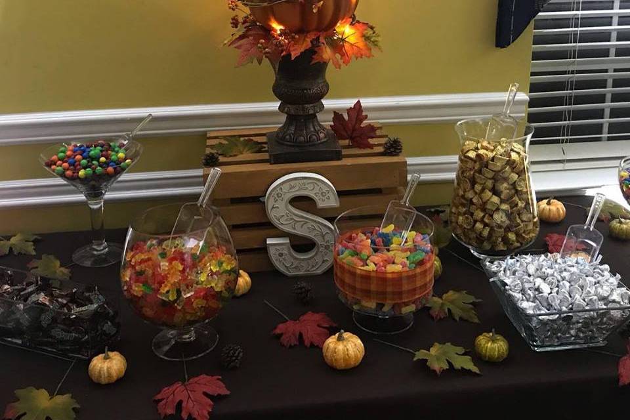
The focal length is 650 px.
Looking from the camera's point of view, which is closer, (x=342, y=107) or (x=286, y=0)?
(x=286, y=0)

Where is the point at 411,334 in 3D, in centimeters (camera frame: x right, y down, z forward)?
(16, 20, 106)

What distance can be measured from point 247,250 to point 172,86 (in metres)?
0.42

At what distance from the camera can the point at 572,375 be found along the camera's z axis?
37.4 inches

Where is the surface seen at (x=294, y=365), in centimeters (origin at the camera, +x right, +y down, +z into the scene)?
(-3, 24, 99)

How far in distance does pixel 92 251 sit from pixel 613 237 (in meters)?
1.08

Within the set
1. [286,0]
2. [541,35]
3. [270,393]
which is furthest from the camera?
[541,35]

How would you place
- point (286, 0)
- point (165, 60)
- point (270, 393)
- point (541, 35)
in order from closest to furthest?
point (270, 393) → point (286, 0) → point (165, 60) → point (541, 35)

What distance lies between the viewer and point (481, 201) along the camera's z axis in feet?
3.96

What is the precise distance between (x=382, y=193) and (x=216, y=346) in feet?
1.44

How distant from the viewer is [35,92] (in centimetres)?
139

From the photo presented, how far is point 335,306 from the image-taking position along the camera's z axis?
115 cm

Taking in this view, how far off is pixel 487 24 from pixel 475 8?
1.8 inches

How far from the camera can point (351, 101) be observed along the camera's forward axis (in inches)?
57.7

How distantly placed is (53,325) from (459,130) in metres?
0.80

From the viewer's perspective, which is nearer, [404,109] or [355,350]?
[355,350]

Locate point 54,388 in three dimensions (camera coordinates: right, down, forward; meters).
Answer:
(-0.38, 0.26, 0.95)

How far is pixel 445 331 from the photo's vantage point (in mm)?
1071

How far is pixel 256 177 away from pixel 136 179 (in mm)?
392

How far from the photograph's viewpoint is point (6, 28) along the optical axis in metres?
1.34

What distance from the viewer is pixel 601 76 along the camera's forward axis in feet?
5.61

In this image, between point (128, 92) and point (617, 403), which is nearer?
point (617, 403)

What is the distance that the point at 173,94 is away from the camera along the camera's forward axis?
4.68 ft
